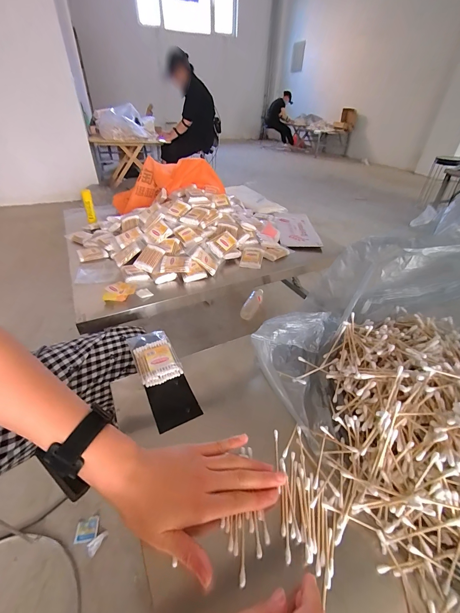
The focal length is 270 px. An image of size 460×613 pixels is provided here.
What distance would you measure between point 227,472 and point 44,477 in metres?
0.727

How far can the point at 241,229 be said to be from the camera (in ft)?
2.623

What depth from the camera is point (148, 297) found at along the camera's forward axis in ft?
2.002

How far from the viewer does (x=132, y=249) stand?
2.375 ft

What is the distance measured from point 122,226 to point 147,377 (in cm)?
57.9

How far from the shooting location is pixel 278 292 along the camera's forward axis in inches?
54.59

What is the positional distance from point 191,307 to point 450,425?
116.5 cm

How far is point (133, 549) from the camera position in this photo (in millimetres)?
650

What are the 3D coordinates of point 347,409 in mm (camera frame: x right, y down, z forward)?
(146, 129, 339)

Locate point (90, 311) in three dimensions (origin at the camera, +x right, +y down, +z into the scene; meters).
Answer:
(-0.296, 0.010, 0.579)

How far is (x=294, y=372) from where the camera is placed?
1.380 feet

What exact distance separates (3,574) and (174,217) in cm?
91.2

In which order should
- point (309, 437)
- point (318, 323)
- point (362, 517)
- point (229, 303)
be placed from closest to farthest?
point (362, 517)
point (309, 437)
point (318, 323)
point (229, 303)

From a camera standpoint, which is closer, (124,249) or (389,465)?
(389,465)

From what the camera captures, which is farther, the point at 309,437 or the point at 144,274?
the point at 144,274

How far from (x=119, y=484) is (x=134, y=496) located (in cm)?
1.7

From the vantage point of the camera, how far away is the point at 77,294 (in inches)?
24.50

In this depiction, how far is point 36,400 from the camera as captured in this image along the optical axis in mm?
257

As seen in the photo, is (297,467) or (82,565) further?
(82,565)

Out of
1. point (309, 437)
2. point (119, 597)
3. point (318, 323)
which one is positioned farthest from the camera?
point (119, 597)

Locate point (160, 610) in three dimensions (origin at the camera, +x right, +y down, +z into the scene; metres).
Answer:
(-0.145, 0.635, 0.568)

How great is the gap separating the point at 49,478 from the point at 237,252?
2.610 ft

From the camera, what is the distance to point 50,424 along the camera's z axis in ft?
0.844
